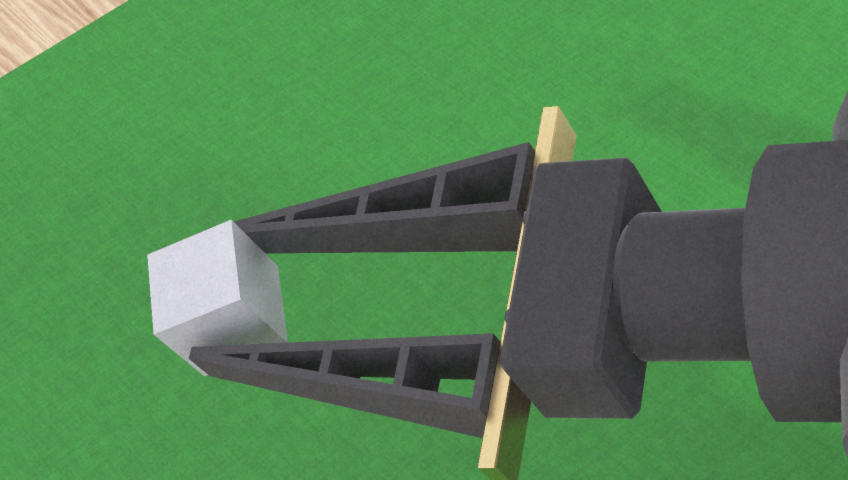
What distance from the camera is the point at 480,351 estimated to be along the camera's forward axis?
1.626 feet

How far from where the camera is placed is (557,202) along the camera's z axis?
496mm

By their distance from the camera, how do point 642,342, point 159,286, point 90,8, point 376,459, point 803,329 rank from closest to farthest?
point 803,329 < point 642,342 < point 159,286 < point 376,459 < point 90,8

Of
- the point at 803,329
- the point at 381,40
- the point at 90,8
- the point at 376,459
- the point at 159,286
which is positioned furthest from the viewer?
the point at 90,8

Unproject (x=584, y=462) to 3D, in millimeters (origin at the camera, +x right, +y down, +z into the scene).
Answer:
(70, 97, 718)

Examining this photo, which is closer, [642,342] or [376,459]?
[642,342]

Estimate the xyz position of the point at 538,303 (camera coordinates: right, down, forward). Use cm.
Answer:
(3.4, 1.9, 48.1)

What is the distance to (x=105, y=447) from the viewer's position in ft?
2.488

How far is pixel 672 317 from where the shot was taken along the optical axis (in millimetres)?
467

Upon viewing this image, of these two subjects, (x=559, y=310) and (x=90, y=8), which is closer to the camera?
(x=559, y=310)

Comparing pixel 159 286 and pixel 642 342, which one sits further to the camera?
pixel 159 286

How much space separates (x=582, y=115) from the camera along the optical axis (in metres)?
0.861

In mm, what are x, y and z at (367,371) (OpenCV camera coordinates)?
(-18, 42, 527)

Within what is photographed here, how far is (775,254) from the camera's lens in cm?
43.6

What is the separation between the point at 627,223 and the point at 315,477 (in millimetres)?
288

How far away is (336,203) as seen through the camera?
1.798ft

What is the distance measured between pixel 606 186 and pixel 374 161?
37.7 cm

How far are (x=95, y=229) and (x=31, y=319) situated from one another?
63mm

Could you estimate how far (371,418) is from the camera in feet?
2.458

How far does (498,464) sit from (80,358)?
1.221 feet

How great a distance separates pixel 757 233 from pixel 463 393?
32.8 centimetres

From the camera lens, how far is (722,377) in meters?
0.738

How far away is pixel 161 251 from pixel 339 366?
82mm
